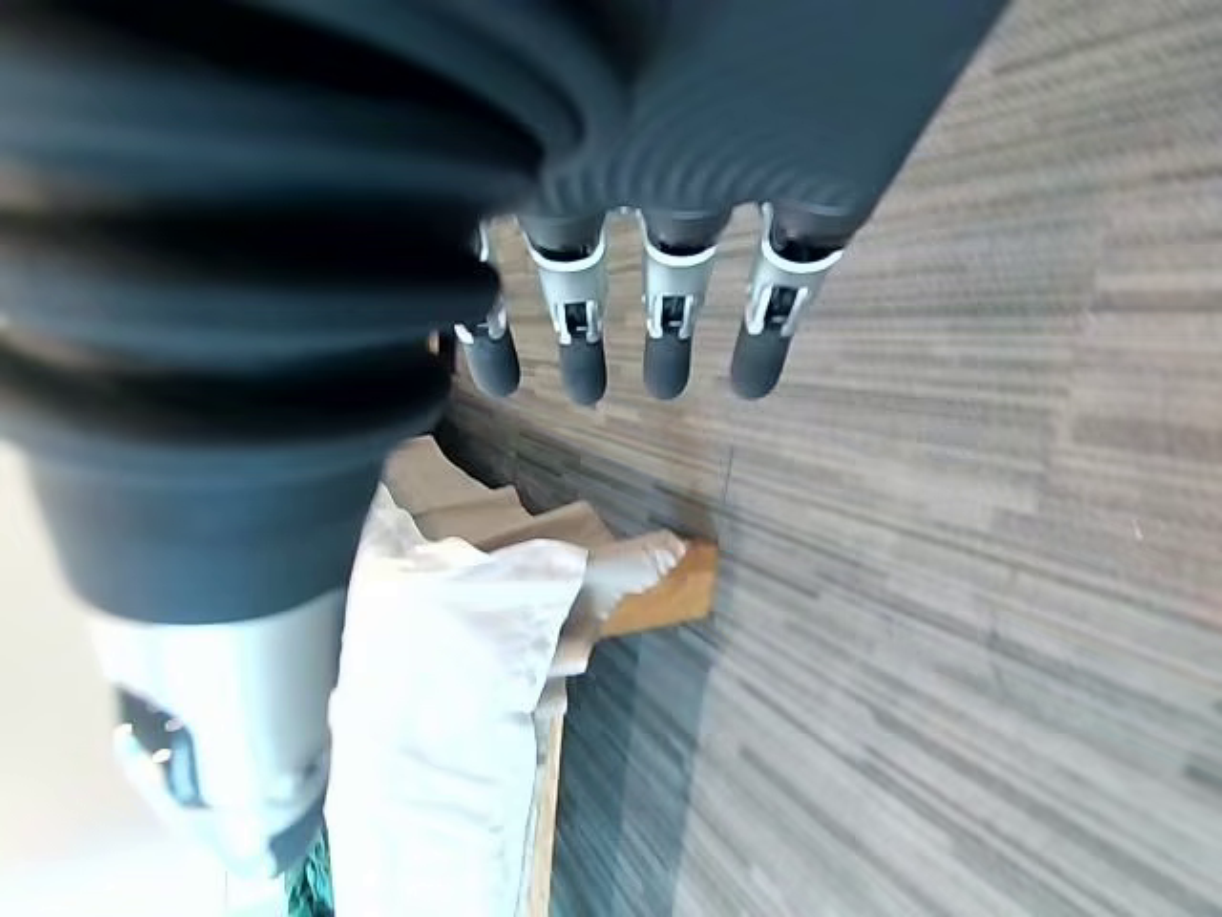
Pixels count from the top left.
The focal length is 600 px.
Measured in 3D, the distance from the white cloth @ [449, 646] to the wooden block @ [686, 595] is 375 mm.
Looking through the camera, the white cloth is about 720 mm away.
